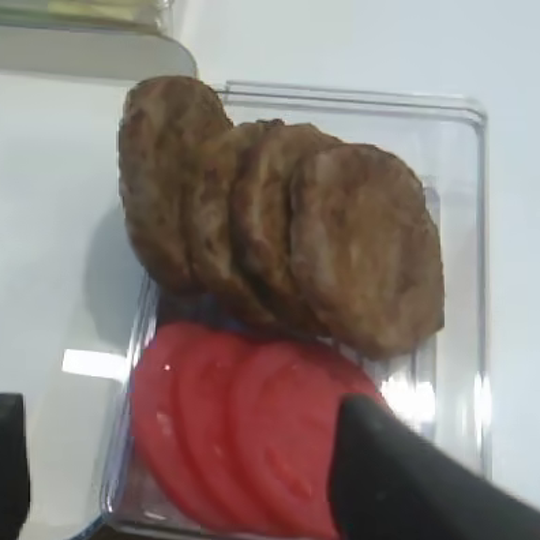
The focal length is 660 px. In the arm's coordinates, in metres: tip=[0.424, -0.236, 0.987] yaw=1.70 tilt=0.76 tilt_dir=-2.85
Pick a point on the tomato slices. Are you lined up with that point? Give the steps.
Tomato slices: at (254, 428)
Where the gripper would land, going straight down: (229, 501)
Error right in the image ≈ 0.009 m
Error up in the image ≈ 0.026 m
Image right, in the arm's axes = (cos(yaw), sin(yaw)) = (cos(1.70), sin(1.70)) = (-0.129, 0.992)
Image up, in the arm's axes = (-sin(yaw), cos(yaw)) = (-0.992, -0.129)
Move = error right × image right + error up × image up = 0.009 × (-0.129, 0.992) + 0.026 × (-0.992, -0.129) = (-0.027, 0.006) m
Target = tip + move = (0.424, -0.236) + (-0.027, 0.006) = (0.397, -0.230) m
Length of the move = √((-0.027)² + 0.006²) = 0.028 m
Lined up (within 0.02 m)? 0.028 ≥ 0.02, so no
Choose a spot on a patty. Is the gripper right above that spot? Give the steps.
Patty: at (367, 247)
Where the gripper would land, going straight down: (229, 501)
Error right in the image ≈ 0.057 m
Error up in the image ≈ 0.098 m
Image right, in the arm's axes = (cos(yaw), sin(yaw)) = (cos(1.70), sin(1.70)) = (-0.129, 0.992)
Image up, in the arm's axes = (-sin(yaw), cos(yaw)) = (-0.992, -0.129)
Move = error right × image right + error up × image up = 0.057 × (-0.129, 0.992) + 0.098 × (-0.992, -0.129) = (-0.105, 0.044) m
Target = tip + move = (0.424, -0.236) + (-0.105, 0.044) = (0.319, -0.192) m
Length of the move = √((-0.105)² + 0.044²) = 0.114 m
Lined up (within 0.02 m)? 0.114 ≥ 0.02, so no
